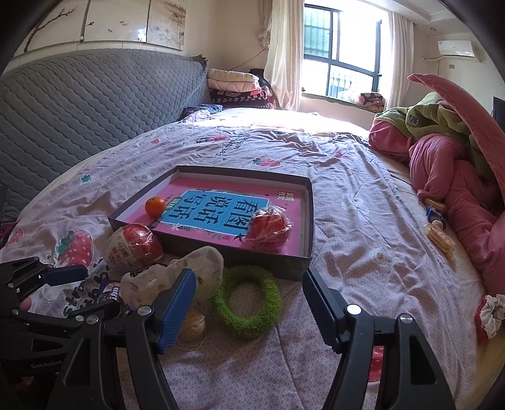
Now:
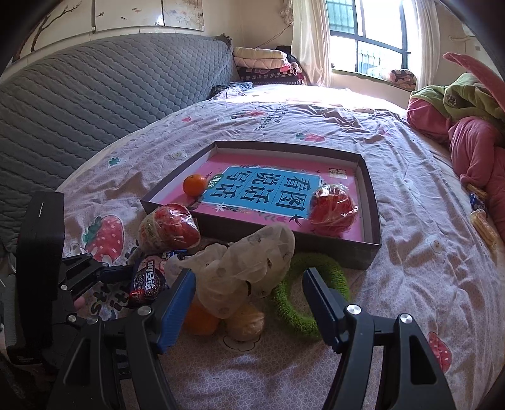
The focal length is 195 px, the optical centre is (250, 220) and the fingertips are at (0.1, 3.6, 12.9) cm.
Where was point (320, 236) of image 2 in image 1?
[258, 252]
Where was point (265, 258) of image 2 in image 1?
[197, 276]
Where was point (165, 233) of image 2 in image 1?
[138, 252]
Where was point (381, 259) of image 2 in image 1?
[316, 271]
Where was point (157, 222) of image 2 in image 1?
[129, 242]
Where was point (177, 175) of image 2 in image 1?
[141, 196]
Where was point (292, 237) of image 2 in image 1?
[220, 258]
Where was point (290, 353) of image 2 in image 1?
[229, 350]
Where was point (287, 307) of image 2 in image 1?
[224, 309]
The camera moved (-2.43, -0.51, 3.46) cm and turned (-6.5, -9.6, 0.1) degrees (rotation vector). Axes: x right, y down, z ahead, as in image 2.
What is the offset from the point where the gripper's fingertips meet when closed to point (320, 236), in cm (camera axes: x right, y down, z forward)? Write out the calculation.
In image 1: (258, 252)
Lens distortion: too large to triangulate
Depth ≈ 16.3 cm
Right of the camera ≈ 6.2 cm
Down from the camera ≈ 1.4 cm
From the fingertips = (right, down, depth) − fingertips = (6.2, 1.4, 16.3) − (0.1, 3.6, 12.9) = (6.1, -2.2, 3.4) cm
Between the fingers? no
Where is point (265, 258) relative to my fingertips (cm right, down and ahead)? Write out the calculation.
In image 1: (197, 276)
Lens distortion: too large to triangulate
Depth ≈ 12.0 cm
Right of the camera = (x − centre x) × depth / focal length = (265 − 250) × 12.0 / 195 = 0.9 cm
Down from the camera = (y − centre y) × depth / focal length = (258 − 220) × 12.0 / 195 = 2.3 cm
From the fingertips = (right, down, depth) − fingertips = (0.9, 2.3, 12.0) − (0.1, 3.6, 12.9) = (0.8, -1.3, -0.9) cm
Between the fingers? maybe
